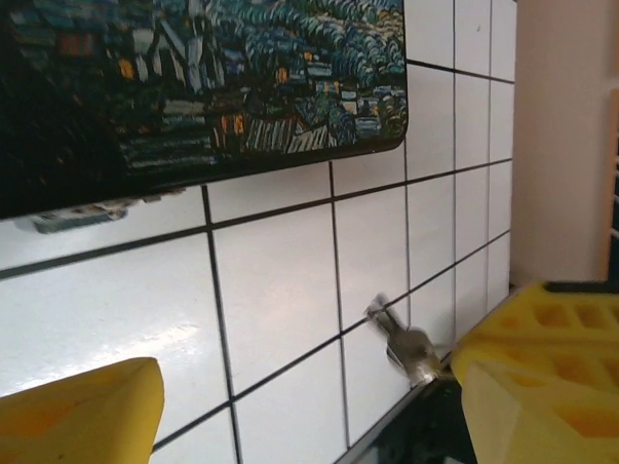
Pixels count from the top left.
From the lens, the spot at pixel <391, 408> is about 368 millimetres away.
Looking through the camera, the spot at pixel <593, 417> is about 71 millimetres away.
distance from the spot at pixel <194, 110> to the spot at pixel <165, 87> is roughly 9 millimetres
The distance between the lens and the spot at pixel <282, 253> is 247 millimetres.
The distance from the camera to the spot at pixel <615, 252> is 556 millimetres.
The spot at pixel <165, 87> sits 95 millimetres from the camera.
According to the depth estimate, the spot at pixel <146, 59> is 91 millimetres from the camera.
